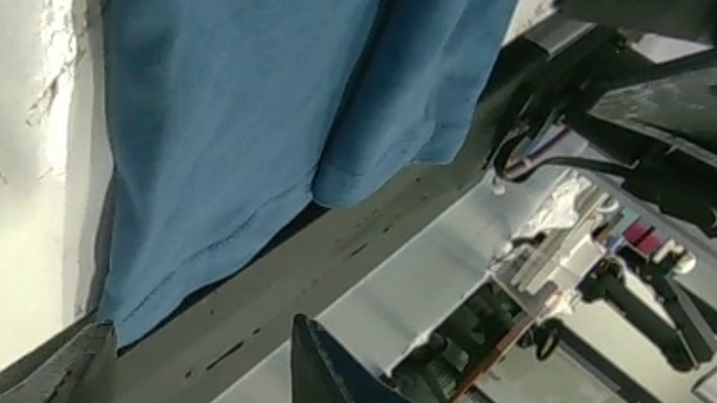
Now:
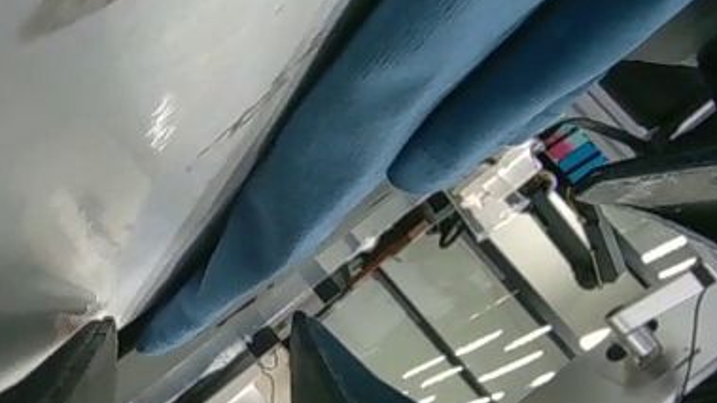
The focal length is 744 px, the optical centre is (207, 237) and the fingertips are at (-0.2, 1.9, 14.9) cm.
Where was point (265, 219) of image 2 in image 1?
[127, 182]
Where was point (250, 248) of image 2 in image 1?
[134, 213]
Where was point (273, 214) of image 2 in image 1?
[130, 176]
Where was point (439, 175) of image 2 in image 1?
[350, 183]
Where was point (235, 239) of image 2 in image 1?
[124, 209]
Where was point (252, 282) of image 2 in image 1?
[149, 248]
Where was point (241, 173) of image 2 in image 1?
[101, 141]
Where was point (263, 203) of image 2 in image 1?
[126, 167]
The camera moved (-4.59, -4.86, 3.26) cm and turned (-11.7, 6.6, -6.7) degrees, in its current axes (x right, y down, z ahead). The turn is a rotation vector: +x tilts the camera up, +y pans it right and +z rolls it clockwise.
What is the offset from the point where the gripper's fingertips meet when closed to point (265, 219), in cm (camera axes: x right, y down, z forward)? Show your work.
Match in image 1: (127, 182)
Lens distortion: small
Without the rotation = (127, 182) rotated by (11.7, -6.6, 6.7) degrees = (51, 7)
Parallax in x = 51 - 265 = -214 px
Pixels from centre = 51 - 207 = -156 px
Depth = (focal length * move right - pixels from centre * move ahead) / parallax = (744 * (-4.59) - (-156) * 3.26) / (-214) = (-3414.96 - (-508.56)) / (-214) = -2906.4 / (-214) = 13.6 cm
Right of the camera = (x - centre x) * depth / focal length = (265 - 207) * 13.6 / 744 = 1.1 cm
Down from the camera = (y - centre y) * depth / focal length = (219 - 237) * 13.6 / 744 = -0.3 cm
From the fingertips = (right, down, depth) - fingertips = (1.1, -0.3, 13.6) - (-0.2, 1.9, 14.9) = (1.3, -2.2, -1.3) cm
Would the fingertips close on that exact spot? no
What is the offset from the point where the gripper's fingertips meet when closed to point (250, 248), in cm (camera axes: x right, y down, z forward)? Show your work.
Match in image 1: (134, 213)
Lens distortion: small
Without the rotation = (134, 213) rotated by (11.7, -6.6, 6.7) degrees = (55, 42)
Parallax in y = 42 - 248 = -206 px
Pixels from centre = 42 - 237 = -195 px
Depth = (focal length * move down - pixels from centre * move ahead) / parallax = (744 * (-4.86) - (-195) * 3.26) / (-206) = (-3615.84 - (-635.7)) / (-206) = -2980.14 / (-206) = 14.5 cm
Right of the camera = (x - centre x) * depth / focal length = (250 - 207) * 14.5 / 744 = 0.8 cm
Down from the camera = (y - centre y) * depth / focal length = (248 - 237) * 14.5 / 744 = 0.2 cm
From the fingertips = (right, down, depth) - fingertips = (0.8, 0.2, 14.5) - (-0.2, 1.9, 14.9) = (1.0, -1.7, -0.4) cm
Would the fingertips close on that exact spot? maybe
